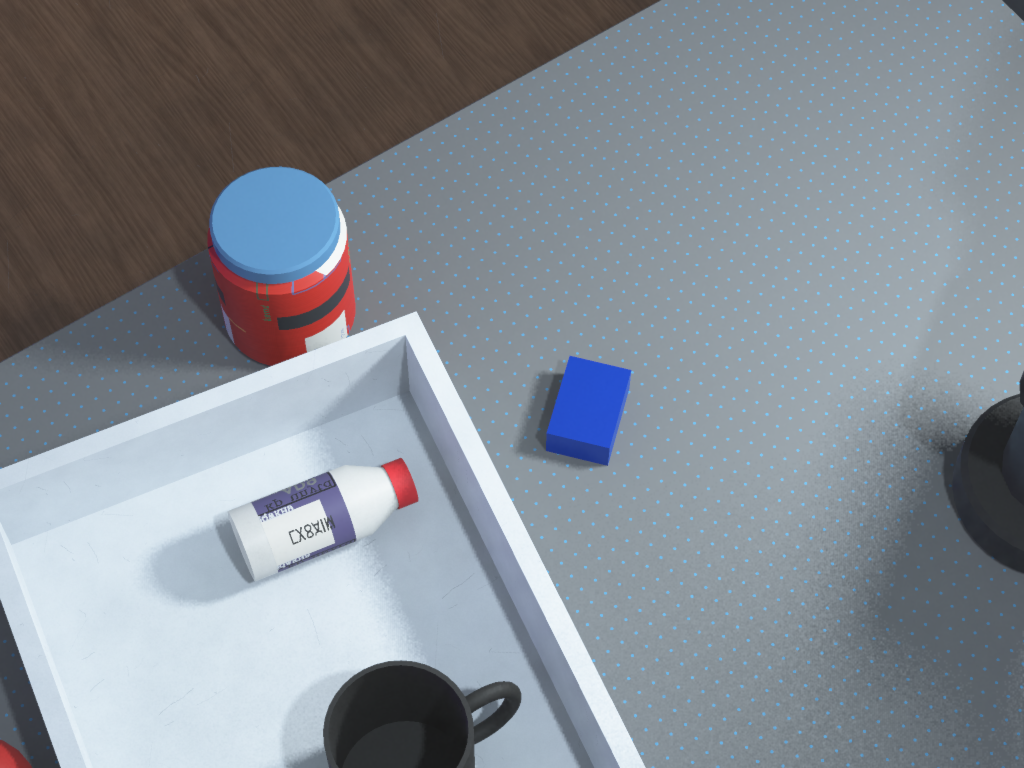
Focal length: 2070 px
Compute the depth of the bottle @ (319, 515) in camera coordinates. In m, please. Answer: About 1.27 m from the camera.
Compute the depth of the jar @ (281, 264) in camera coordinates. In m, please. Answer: About 1.28 m from the camera.
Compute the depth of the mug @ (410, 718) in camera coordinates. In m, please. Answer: About 1.25 m from the camera.
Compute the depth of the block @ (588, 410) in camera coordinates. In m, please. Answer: About 1.34 m from the camera.
